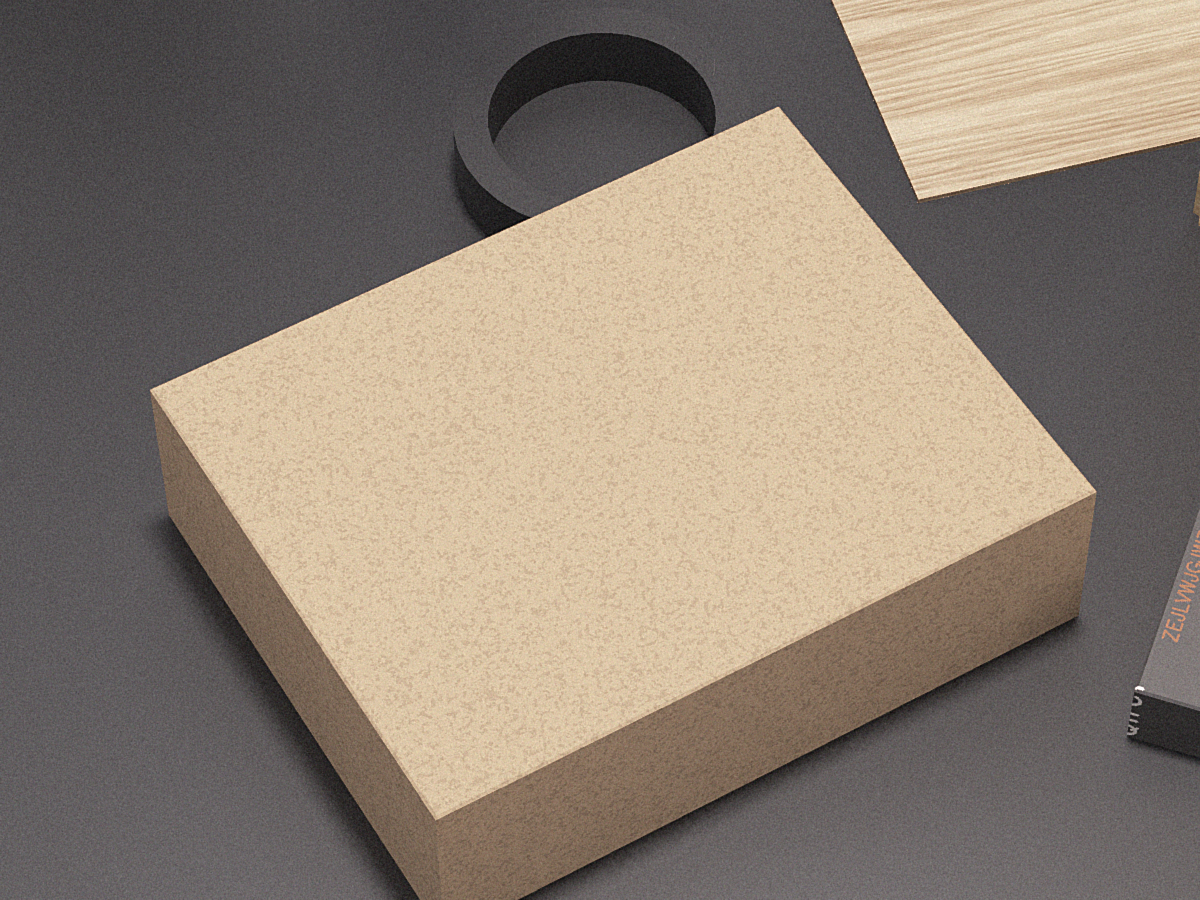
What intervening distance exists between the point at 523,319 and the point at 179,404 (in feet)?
0.36

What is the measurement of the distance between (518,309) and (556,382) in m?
0.03

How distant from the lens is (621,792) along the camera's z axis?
1214 millimetres

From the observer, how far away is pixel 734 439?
124.8cm

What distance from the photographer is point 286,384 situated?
4.142 ft

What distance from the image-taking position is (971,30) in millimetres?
1435

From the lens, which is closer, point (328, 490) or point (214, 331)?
point (328, 490)

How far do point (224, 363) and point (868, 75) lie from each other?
0.28m

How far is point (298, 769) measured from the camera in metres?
1.26

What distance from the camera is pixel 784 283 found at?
4.216 feet

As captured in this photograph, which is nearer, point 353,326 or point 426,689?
point 426,689

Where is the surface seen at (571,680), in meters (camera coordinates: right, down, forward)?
(-0.008, 0.066, 1.196)

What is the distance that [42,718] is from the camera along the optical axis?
4.161ft

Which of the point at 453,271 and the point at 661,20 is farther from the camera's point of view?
the point at 661,20

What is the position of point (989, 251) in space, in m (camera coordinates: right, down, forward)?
(0.129, -0.066, 1.377)

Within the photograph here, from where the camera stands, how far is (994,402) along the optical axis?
125.6cm

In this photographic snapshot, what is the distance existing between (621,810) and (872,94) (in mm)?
312
